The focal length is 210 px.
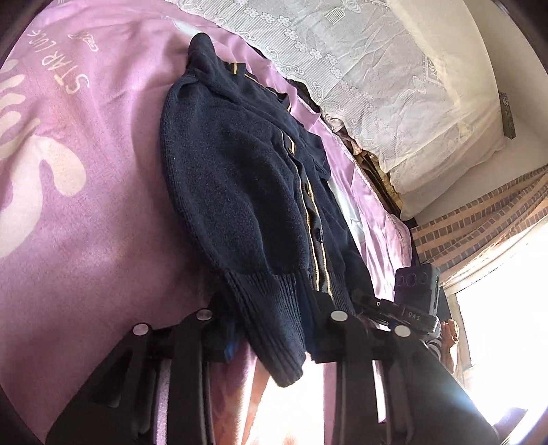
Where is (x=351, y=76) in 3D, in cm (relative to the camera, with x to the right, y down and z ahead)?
(31.0, -57.8, 63.1)

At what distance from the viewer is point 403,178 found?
89.9 centimetres

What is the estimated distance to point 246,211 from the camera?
0.418ft

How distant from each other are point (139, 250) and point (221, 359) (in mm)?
62

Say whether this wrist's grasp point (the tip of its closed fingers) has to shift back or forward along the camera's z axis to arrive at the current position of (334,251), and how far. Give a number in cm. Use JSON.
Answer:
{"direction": "forward", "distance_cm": 11.8}

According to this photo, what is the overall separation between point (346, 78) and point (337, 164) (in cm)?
39.9

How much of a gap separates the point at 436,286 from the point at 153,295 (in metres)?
0.352

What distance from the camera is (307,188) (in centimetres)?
24.0

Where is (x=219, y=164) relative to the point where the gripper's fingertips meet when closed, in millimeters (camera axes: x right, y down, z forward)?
(-37, -77, 11)

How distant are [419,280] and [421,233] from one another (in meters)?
0.900

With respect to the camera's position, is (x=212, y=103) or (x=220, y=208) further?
(x=212, y=103)

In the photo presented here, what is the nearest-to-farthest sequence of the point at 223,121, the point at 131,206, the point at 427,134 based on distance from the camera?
the point at 131,206 < the point at 223,121 < the point at 427,134

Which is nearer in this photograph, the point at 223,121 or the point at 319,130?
the point at 223,121

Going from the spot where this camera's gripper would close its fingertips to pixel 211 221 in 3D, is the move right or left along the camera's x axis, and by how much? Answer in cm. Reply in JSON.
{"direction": "left", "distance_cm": 3.4}

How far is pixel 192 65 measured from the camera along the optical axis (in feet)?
0.605

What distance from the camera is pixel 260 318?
0.272ft

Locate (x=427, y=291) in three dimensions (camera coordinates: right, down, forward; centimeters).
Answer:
(23.0, 9.8, 23.7)

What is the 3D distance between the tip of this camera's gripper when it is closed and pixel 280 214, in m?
0.045

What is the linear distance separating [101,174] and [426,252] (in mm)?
1223

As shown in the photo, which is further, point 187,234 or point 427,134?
point 427,134

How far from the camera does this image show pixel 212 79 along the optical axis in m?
0.193

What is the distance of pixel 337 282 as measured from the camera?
218 millimetres

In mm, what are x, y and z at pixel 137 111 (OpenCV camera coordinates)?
(-93, -78, 108)

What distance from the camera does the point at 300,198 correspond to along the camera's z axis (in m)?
0.204

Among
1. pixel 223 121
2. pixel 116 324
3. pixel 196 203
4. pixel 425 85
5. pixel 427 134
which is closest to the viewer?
pixel 116 324

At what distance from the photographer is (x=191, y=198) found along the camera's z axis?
0.371 feet

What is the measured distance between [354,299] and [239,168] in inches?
7.71
